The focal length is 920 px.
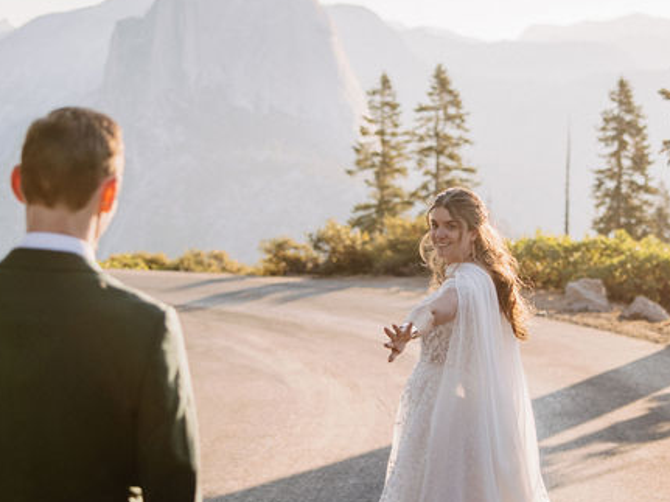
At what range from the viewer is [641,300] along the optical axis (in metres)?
18.2

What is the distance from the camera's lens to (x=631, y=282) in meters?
20.3

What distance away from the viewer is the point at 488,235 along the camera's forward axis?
15.1 feet

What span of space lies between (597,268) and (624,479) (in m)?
14.7

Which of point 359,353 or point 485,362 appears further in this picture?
point 359,353

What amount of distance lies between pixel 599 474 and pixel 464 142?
3758cm

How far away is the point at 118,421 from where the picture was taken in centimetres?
225

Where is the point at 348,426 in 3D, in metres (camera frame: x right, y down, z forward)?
(0.16, 1.74, 9.56)

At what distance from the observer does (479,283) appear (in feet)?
14.7

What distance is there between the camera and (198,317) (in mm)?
18074

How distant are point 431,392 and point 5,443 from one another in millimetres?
2621

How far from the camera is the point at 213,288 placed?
915 inches

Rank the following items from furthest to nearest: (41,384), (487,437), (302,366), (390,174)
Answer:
1. (390,174)
2. (302,366)
3. (487,437)
4. (41,384)

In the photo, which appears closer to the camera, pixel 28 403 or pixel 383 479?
pixel 28 403

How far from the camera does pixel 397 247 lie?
26300 mm

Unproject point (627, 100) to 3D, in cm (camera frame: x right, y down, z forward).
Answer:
(1584, -814, 4860)

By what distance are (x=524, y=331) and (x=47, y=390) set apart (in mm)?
2950

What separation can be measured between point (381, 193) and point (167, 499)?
137 feet

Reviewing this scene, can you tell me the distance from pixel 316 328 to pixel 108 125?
1416 cm

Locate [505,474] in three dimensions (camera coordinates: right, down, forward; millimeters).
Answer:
(798, 1026, 4380)

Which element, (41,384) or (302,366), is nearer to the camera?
(41,384)

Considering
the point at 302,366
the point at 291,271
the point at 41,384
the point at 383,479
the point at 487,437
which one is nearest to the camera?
the point at 41,384

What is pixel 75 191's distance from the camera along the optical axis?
2.25 m
